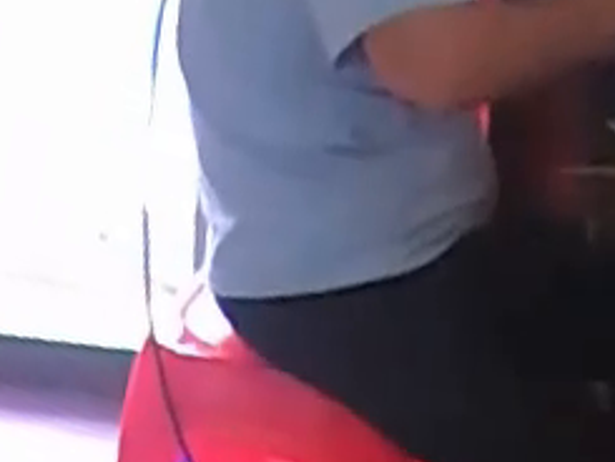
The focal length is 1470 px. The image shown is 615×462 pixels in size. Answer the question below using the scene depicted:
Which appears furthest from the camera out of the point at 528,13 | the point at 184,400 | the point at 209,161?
the point at 184,400

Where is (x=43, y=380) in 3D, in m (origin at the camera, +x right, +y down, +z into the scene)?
(-0.429, 0.243, 2.415)

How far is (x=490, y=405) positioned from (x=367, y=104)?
349 millimetres

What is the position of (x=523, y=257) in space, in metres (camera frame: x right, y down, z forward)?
(0.179, 0.022, 1.221)

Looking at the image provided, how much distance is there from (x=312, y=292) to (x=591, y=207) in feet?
0.936

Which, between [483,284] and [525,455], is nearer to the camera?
[483,284]

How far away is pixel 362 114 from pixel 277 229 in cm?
14.3

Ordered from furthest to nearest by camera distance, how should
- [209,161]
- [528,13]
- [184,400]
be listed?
1. [184,400]
2. [209,161]
3. [528,13]

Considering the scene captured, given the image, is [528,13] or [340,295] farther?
[340,295]

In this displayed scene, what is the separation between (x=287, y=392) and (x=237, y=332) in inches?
3.06

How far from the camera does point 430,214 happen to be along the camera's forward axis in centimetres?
130.9

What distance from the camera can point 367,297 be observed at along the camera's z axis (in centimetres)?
129.8

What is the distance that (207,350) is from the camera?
141.3 cm

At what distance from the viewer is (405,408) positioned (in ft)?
4.619

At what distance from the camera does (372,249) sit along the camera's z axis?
4.181 feet

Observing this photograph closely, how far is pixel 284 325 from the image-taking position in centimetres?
134.1

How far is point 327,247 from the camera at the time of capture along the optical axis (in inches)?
50.35

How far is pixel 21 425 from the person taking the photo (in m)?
2.307

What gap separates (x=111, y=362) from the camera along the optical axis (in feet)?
7.803

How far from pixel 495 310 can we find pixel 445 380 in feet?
0.359

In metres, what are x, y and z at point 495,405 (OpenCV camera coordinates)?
(0.177, 0.164, 1.387)

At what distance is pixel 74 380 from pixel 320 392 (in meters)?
1.115
